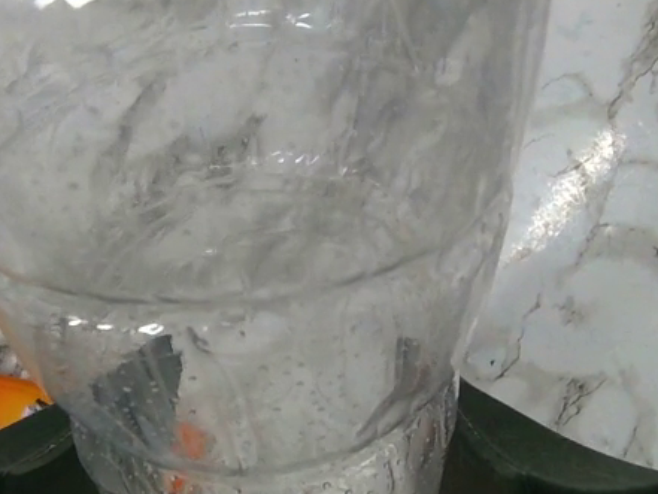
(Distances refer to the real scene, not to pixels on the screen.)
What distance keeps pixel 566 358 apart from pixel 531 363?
18mm

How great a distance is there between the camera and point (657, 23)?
1.202 ft

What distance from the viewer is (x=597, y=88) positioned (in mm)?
362

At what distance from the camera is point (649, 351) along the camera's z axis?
1.014 ft

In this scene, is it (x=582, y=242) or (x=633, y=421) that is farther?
(x=582, y=242)

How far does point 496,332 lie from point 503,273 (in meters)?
0.034

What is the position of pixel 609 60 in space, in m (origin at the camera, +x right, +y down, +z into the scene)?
(0.171, -0.113, 0.366)

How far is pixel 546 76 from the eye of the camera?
37.2 centimetres

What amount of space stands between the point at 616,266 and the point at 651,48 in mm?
139

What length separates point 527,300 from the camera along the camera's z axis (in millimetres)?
332

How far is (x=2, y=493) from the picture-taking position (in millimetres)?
65

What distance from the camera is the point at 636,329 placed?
31.4 centimetres

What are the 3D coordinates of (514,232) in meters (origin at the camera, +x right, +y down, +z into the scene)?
(0.108, -0.008, 0.345)

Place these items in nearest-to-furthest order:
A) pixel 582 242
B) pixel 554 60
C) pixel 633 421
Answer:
pixel 633 421 → pixel 582 242 → pixel 554 60

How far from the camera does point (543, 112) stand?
365 mm

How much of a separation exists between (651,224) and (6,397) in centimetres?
40.3

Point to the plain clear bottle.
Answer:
(248,258)

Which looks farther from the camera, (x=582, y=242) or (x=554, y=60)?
(x=554, y=60)
